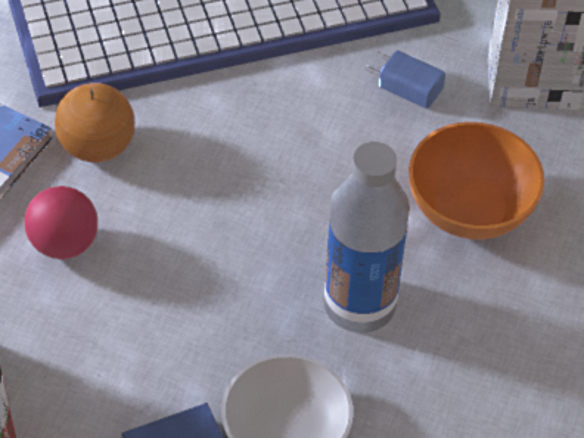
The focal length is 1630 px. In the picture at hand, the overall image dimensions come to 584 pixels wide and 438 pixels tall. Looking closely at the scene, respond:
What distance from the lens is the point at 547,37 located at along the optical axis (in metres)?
1.310

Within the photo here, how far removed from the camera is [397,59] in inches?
54.22

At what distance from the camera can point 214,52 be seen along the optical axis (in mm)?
1390

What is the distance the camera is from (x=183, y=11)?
1418mm

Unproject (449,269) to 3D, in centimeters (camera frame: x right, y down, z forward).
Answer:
(12.3, 3.9, 127.9)

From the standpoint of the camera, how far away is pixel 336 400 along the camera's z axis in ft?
3.901

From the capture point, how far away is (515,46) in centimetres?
131.9

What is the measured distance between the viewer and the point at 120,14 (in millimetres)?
1410

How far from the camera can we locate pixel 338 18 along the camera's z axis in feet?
4.638

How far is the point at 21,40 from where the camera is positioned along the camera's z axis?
1395 mm
